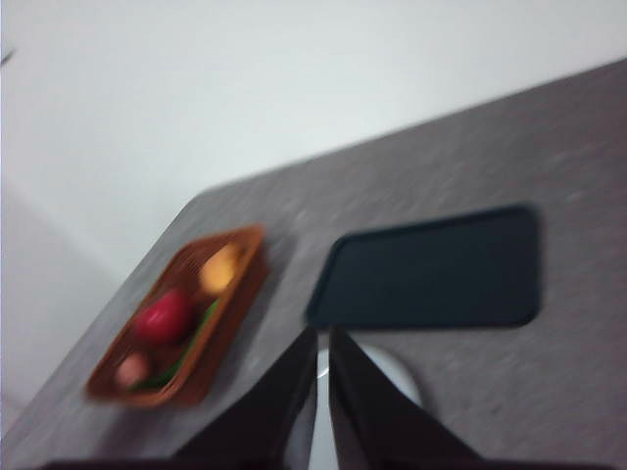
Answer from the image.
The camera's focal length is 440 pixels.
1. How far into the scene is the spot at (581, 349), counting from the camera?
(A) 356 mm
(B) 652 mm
A
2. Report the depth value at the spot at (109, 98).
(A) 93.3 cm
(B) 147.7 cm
A
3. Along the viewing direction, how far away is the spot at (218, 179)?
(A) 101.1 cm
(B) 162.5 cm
A
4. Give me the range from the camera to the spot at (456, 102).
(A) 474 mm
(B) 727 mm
B
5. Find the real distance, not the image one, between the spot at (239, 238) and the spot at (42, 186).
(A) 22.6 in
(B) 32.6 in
B
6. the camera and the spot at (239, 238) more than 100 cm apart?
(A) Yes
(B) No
B
